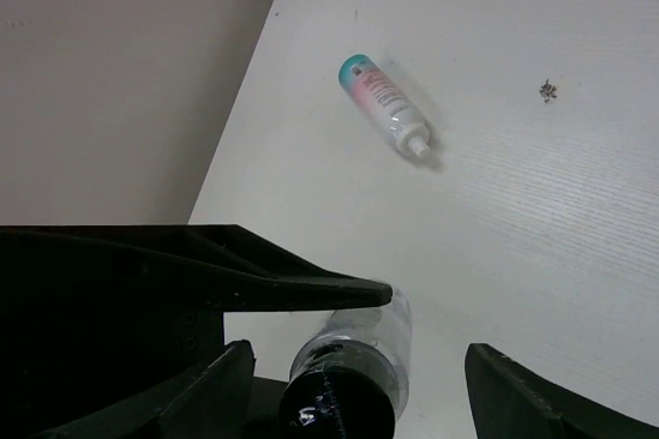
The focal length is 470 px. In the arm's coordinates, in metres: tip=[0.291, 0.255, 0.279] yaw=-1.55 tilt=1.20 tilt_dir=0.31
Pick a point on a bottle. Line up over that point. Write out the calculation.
Bottle: pixel (370, 89)
Going straight down, the gripper lands at: (357, 351)
Error right in the image ≈ -0.159 m (measured in the arm's xy plane; from this camera angle, the point appears right of the landing spot)
Error up in the image ≈ 0.305 m
Image right, in the arm's axes = (cos(yaw), sin(yaw)) = (cos(-1.55), sin(-1.55)) = (0.021, -1.000)
Image up, in the arm's axes = (-sin(yaw), cos(yaw)) = (1.000, 0.021)
Move = error right × image right + error up × image up = -0.159 × (0.021, -1.000) + 0.305 × (1.000, 0.021) = (0.302, 0.165) m
Target = tip + move = (0.291, 0.255) + (0.302, 0.165) = (0.593, 0.420) m
Length of the move = √(0.302² + 0.165²) = 0.344 m
Lined up before the move (within 0.02 m)? 0.344 ≥ 0.02, so no
